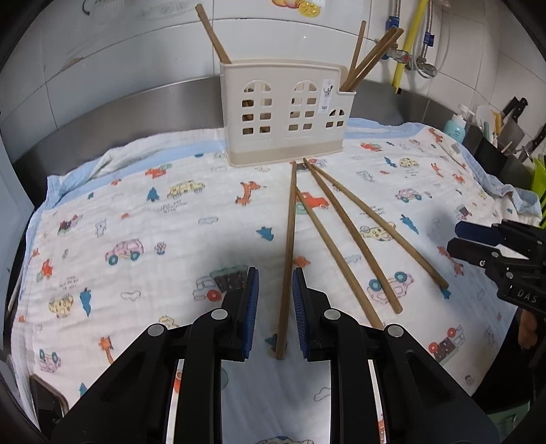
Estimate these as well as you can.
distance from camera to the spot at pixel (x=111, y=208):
220 millimeters.
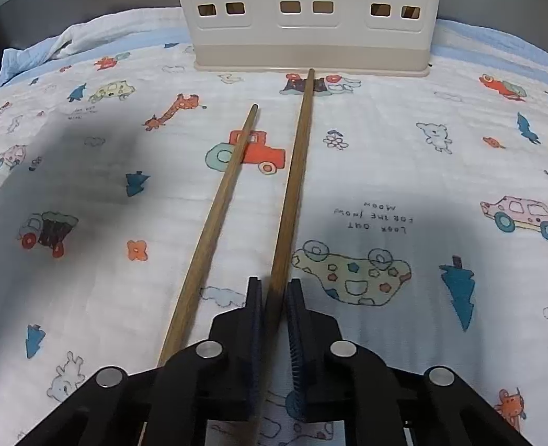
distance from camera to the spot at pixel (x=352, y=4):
173 millimeters.
